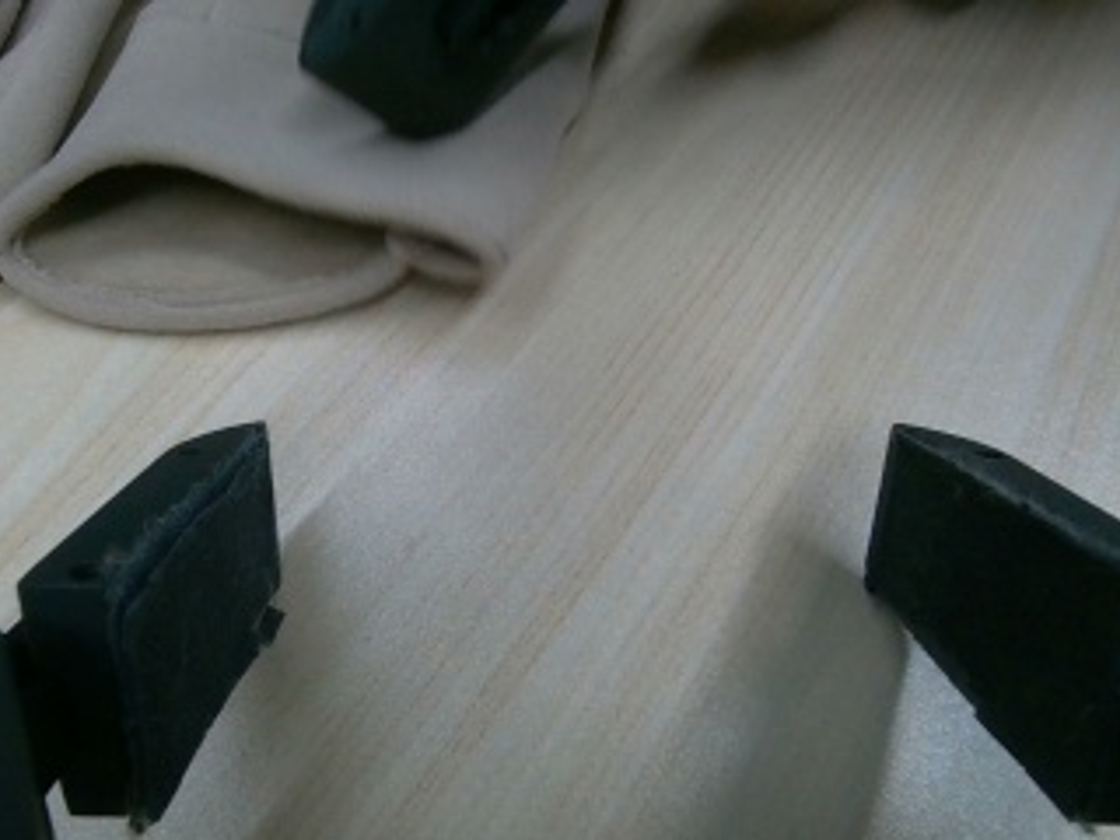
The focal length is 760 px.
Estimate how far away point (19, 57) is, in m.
0.133
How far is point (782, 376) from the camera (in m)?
0.120
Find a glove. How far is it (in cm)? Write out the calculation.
Position in the image: (232, 208)
Edges: (47, 166), (547, 166)
Size in the image = 547 - 47 = 500 px
Physical size ≈ 8.3 cm
Distance = focal length · physical size / size in the image = 760 · 8.3 / 500 = 12.6 cm
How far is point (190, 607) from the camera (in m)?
0.068
